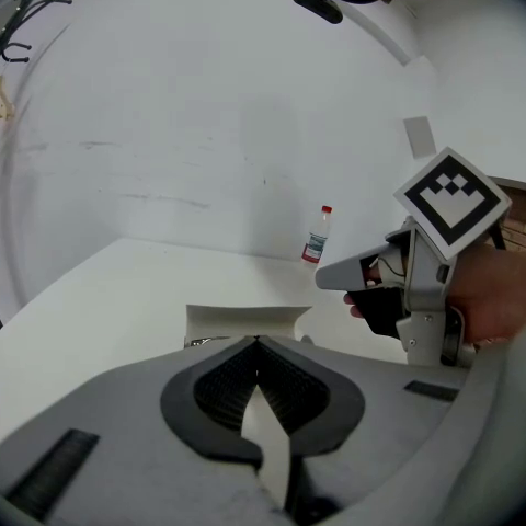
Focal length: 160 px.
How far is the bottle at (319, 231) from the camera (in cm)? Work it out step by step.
Actual span: about 19.8 cm
Endpoints: (309, 262), (328, 206)
Span in the image = sqrt((328 - 309)^2 + (262 - 206)^2) = 59 px
Depth = focal length * actual span / span in the image = 160 * 19.8 / 59 = 53.7 cm
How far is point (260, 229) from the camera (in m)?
0.57
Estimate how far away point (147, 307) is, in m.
0.23
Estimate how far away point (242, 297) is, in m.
0.33
